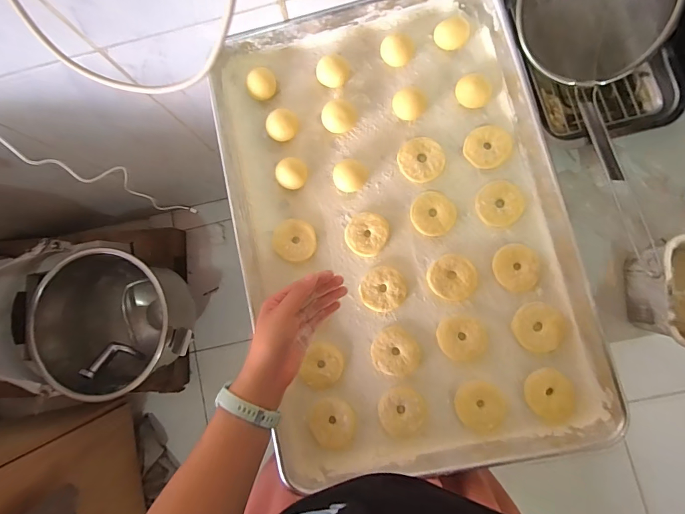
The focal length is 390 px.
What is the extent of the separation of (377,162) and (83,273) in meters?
0.887

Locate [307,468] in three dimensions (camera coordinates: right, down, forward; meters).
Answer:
(-0.046, 0.265, 0.506)

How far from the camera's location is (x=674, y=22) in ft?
1.613

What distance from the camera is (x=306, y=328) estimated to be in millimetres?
459

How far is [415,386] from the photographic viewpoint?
1.692 ft

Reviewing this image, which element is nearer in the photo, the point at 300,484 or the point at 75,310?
the point at 300,484

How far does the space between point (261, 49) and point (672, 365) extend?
129.7cm

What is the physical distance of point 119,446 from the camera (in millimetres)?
1122

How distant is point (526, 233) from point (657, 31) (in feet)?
0.976

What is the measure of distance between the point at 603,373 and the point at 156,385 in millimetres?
1139

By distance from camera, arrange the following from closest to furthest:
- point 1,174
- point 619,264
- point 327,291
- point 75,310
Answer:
point 327,291
point 619,264
point 1,174
point 75,310

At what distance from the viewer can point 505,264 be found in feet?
1.691

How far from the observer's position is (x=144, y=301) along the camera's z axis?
1.169m

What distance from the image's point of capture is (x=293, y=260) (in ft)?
1.774

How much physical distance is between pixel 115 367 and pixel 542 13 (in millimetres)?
1234

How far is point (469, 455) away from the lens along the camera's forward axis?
0.483 metres

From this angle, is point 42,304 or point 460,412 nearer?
point 460,412

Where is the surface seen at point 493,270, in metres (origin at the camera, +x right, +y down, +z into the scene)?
(0.192, 0.016, 0.517)

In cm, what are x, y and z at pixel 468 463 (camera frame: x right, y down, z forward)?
(14.4, 23.7, 47.4)

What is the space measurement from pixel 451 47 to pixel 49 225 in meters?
1.286

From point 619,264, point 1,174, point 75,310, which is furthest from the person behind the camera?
point 75,310

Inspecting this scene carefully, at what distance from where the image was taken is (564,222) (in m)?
0.484

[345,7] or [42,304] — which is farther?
[42,304]
